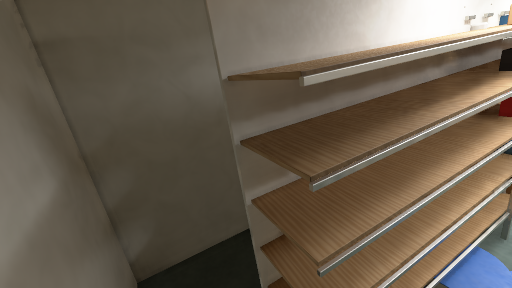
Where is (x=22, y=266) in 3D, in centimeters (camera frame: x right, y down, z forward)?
(-106.3, 55.7, 107.1)

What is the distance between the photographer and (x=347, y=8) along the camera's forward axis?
2.082 metres

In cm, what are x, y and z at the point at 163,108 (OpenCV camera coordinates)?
(-112.3, -43.1, 285.8)

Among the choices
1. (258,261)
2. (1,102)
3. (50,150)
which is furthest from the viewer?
(258,261)

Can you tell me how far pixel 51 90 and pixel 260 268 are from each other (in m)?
2.669

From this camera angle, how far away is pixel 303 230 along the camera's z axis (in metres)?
1.593

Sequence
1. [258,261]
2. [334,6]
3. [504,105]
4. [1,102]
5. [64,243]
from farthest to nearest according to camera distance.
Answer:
[504,105] > [258,261] > [334,6] > [64,243] > [1,102]

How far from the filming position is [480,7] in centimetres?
312.5

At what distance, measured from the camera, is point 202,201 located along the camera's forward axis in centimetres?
338.0

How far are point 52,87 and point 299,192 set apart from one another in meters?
2.602

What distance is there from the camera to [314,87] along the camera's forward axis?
210.3 centimetres

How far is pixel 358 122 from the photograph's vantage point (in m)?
1.829

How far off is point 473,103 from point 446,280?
5.736 feet

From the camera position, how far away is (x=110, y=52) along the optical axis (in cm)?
248.8

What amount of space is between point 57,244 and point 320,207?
1751mm

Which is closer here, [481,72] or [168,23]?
[168,23]

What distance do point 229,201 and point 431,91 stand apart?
113.12 inches

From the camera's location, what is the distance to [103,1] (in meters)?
2.369

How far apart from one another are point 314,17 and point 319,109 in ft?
2.531

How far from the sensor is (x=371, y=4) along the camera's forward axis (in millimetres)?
2204

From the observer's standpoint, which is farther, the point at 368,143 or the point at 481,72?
the point at 481,72

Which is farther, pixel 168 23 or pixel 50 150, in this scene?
pixel 168 23

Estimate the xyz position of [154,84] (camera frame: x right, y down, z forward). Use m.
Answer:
(-1.188, -0.696, 2.753)
